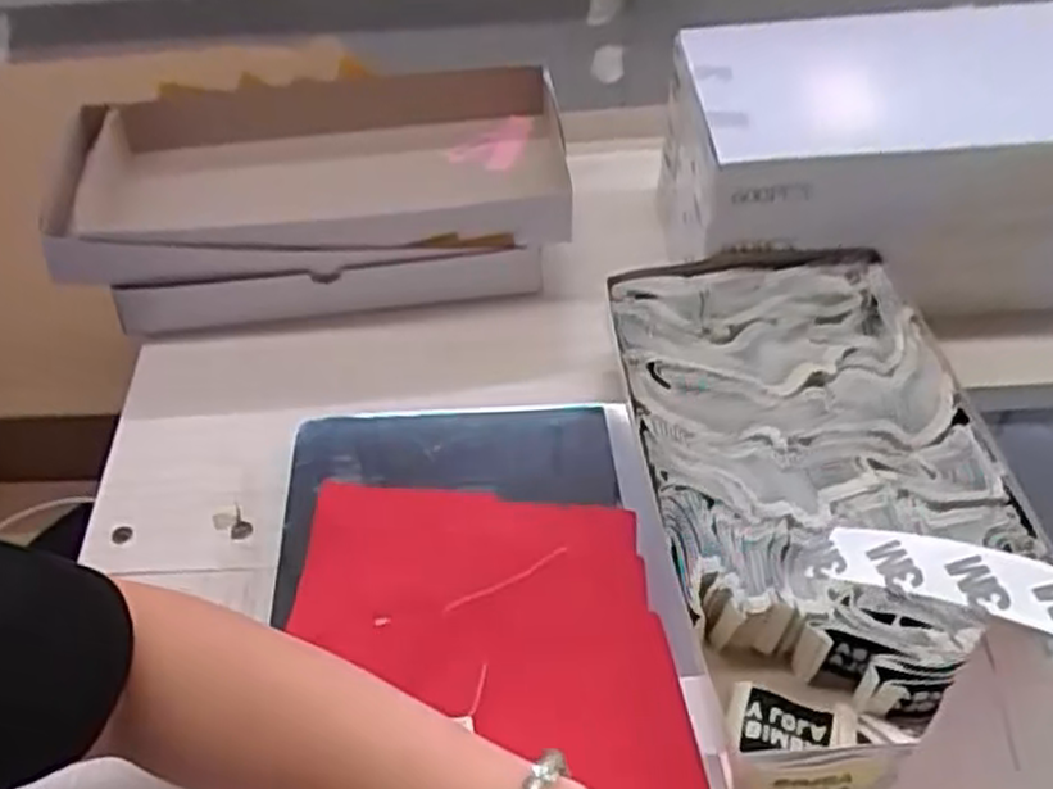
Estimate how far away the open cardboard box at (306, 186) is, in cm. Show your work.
Edge pixels: (40, 230), (568, 168)
Real span: about 36.3 cm
Span in the image = sqrt((568 - 40)^2 + (230 - 168)^2) = 532 px
Focal length: about 1010 px
Distance = focal length * real span / span in the image = 1010 * 36.3 / 532 = 68.9 cm
